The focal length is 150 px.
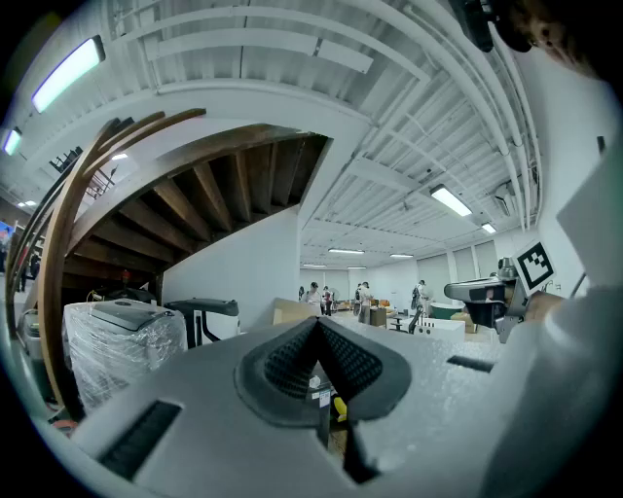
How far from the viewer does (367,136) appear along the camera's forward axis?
919mm

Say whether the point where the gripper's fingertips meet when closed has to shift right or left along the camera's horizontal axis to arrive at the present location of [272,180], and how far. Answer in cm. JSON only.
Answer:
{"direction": "left", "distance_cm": 40.2}

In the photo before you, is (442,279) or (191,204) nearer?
(191,204)

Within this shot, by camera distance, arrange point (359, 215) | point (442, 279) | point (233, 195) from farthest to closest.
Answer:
point (442, 279), point (359, 215), point (233, 195)

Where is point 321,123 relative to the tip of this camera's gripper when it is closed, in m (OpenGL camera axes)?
(0.049, 0.909, -0.725)

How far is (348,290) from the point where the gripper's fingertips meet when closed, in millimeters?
6037

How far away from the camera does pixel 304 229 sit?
287.7 cm

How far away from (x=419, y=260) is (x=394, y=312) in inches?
92.25

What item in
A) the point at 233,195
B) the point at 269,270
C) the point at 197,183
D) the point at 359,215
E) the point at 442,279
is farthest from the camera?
the point at 442,279

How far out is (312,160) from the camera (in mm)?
1384

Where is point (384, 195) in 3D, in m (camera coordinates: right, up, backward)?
(1.084, 0.783, -2.026)

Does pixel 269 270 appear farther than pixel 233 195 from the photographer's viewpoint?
Yes

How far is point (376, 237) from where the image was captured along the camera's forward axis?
377.2 centimetres

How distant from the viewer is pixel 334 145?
102.4 centimetres

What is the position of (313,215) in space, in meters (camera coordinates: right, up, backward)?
(0.008, 0.489, -2.264)

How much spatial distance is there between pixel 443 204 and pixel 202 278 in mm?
3491

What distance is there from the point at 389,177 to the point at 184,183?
1911 millimetres

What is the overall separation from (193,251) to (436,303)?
6818mm

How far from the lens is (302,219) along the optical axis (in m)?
2.368

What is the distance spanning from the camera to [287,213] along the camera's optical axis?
82.98 inches

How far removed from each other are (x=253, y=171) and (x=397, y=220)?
2.798 metres

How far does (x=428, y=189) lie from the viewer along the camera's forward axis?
5.413 feet

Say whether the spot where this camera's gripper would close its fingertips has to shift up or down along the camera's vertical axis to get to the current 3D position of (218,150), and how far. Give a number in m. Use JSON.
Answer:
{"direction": "up", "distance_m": 0.608}

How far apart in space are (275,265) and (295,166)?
1230mm

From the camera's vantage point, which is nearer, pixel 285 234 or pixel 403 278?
pixel 285 234

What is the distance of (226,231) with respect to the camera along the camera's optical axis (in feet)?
5.521

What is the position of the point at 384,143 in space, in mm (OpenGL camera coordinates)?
(708, 1023, -1188)
